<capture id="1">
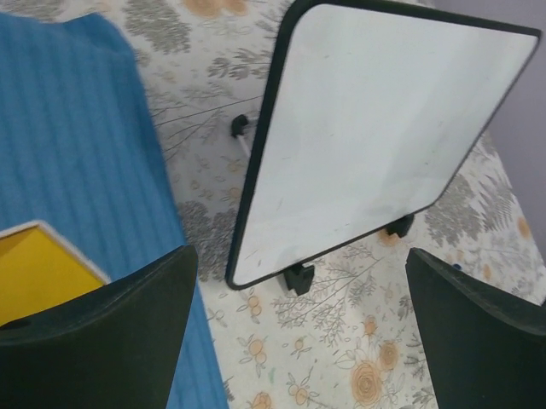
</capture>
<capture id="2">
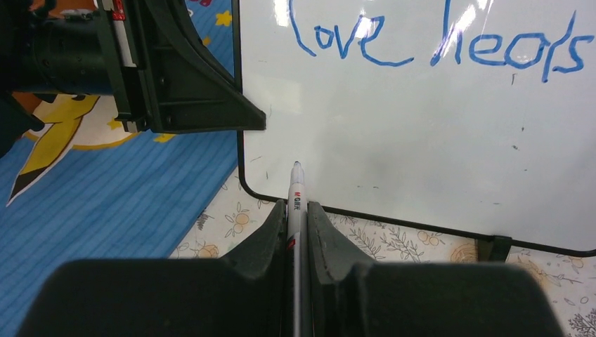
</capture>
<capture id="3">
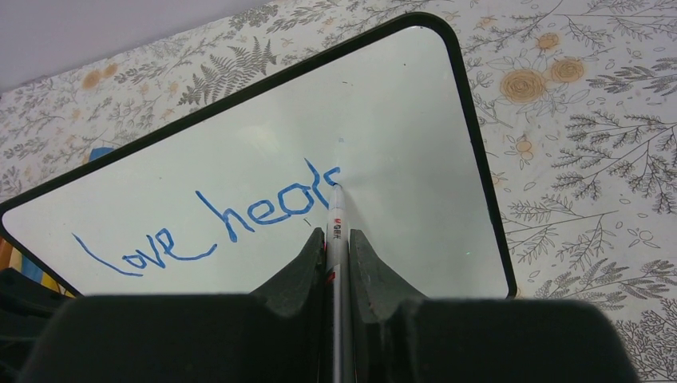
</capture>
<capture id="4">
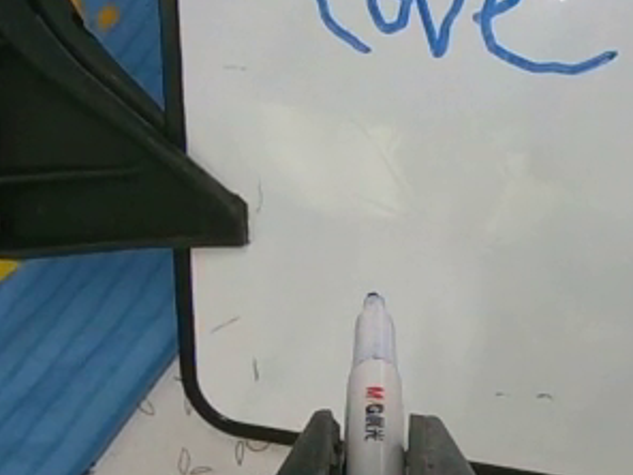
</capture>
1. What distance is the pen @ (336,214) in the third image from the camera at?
Estimated at 16.9 cm.
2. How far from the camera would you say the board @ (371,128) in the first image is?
Maybe 24.2 cm.
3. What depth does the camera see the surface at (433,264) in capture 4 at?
About 27.0 cm from the camera.
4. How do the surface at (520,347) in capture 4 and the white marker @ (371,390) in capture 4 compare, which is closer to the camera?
Going with the white marker @ (371,390) in capture 4.
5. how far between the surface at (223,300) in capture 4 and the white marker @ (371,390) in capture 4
Around 14.3 cm, point to point.
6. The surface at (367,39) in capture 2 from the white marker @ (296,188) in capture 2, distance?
Straight line: 11.2 cm.
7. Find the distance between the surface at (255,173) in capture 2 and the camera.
27.0 cm, roughly.
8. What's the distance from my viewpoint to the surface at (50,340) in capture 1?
About 6.7 cm from the camera.
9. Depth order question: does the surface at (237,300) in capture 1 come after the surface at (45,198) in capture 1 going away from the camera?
Yep.
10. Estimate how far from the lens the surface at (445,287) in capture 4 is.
Somewhere near 27.1 cm.
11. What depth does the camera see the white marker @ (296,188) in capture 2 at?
17.0 cm, roughly.
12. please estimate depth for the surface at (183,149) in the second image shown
That's 32.1 cm.
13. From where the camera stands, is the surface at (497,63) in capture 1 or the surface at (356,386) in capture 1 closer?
The surface at (497,63) in capture 1, by the look of it.
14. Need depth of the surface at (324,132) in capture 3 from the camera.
About 17.8 cm.
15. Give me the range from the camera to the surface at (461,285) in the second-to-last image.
Roughly 23.5 cm.
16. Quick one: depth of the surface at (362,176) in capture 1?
I'd estimate 27.9 cm.
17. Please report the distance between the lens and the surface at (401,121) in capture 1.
I'd estimate 26.0 cm.
